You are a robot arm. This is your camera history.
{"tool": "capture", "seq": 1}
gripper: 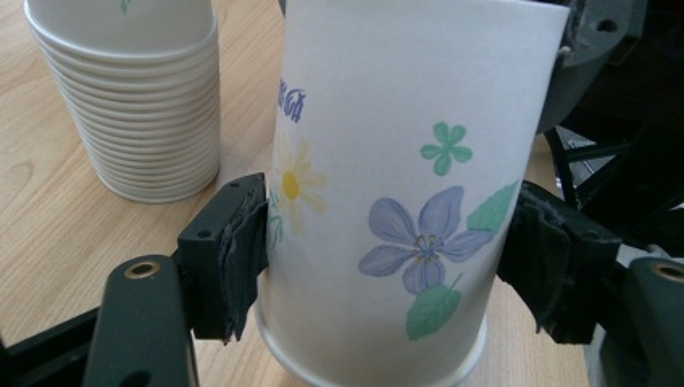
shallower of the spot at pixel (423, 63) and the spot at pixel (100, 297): The spot at pixel (423, 63).
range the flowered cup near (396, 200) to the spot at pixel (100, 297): 168 mm.
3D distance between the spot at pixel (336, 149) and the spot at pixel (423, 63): 21 mm.
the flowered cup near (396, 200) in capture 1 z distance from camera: 67 mm.
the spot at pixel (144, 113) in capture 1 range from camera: 156 mm.
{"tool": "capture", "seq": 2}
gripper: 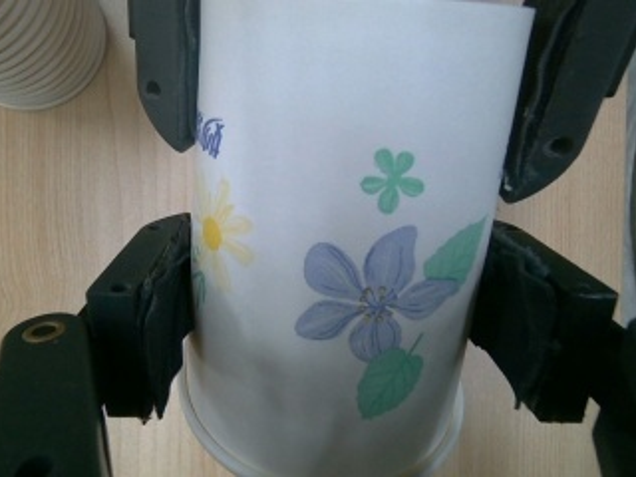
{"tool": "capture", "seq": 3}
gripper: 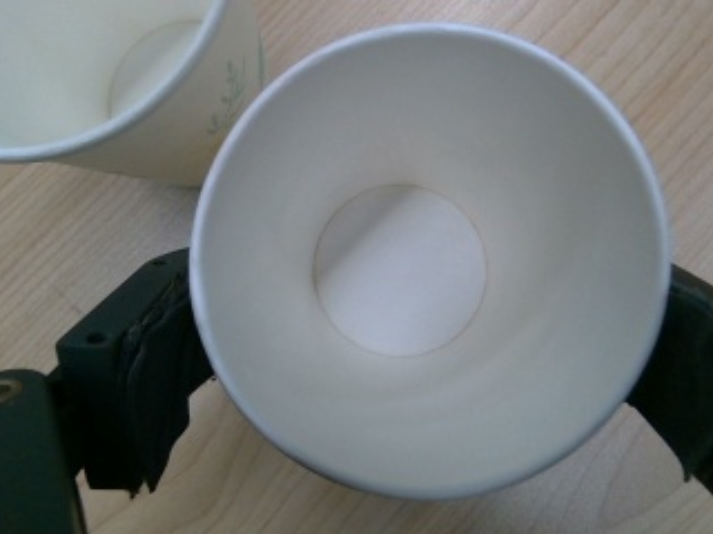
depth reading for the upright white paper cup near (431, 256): 151 mm.
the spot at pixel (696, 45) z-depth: 152 mm.
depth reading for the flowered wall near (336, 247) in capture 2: 66 mm.
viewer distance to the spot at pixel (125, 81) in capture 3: 158 mm.
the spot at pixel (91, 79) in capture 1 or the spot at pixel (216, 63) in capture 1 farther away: The spot at pixel (216, 63) in capture 1.
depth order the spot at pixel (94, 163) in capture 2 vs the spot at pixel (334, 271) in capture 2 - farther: The spot at pixel (94, 163) in capture 2.
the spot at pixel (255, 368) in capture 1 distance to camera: 165 mm.
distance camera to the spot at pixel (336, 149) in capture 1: 66 mm.
